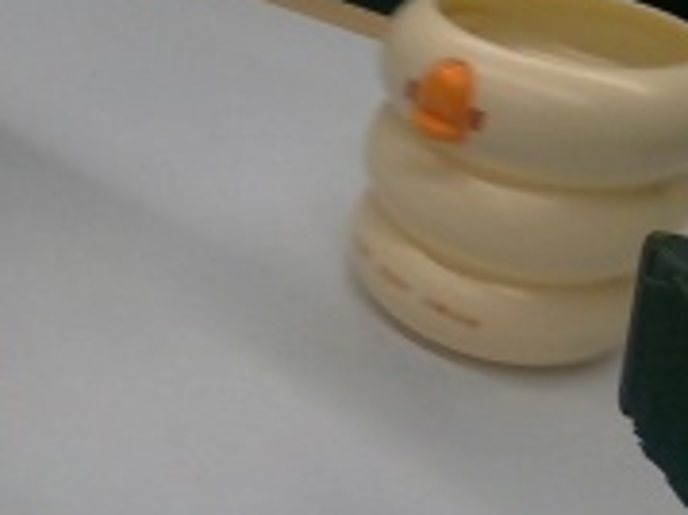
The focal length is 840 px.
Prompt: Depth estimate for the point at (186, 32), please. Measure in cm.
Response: Looks like 48.9 centimeters.

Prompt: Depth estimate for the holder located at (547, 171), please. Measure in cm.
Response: Looks like 23.1 centimeters.

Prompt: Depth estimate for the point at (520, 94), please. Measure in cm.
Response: Looks like 22.2 centimeters.

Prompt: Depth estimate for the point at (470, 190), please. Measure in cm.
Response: Looks like 24.1 centimeters.

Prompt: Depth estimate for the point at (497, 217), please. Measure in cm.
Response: Looks like 24.1 centimeters.

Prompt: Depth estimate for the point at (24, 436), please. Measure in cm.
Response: Looks like 22.1 centimeters.

